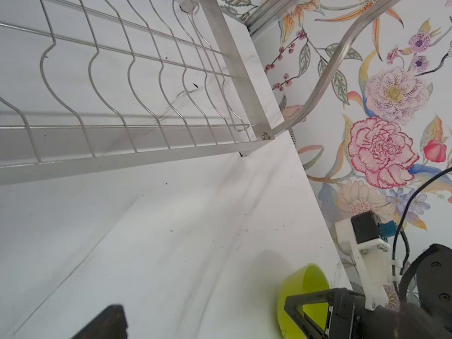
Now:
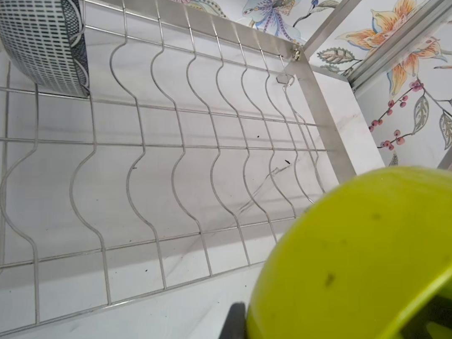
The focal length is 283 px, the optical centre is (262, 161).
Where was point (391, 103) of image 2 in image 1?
[282, 49]
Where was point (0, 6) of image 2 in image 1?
out of view
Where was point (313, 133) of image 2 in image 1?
[219, 59]
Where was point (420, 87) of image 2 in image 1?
[304, 36]
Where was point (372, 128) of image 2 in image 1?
[267, 71]
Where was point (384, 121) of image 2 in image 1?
[276, 66]
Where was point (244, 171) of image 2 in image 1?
[160, 79]
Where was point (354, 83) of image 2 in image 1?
[250, 27]
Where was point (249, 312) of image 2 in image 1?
moved
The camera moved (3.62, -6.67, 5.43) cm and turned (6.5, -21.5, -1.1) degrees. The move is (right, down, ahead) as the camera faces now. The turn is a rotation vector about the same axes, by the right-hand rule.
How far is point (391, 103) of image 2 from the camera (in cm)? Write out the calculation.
Match in image 1: (282, 49)
Lens distortion: small, but non-square pixels can throw off triangulation
Estimated depth ≈ 64.3 cm
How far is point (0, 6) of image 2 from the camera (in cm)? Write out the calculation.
Match in image 1: out of view, so can't triangulate
Estimated depth ≈ 17.2 cm
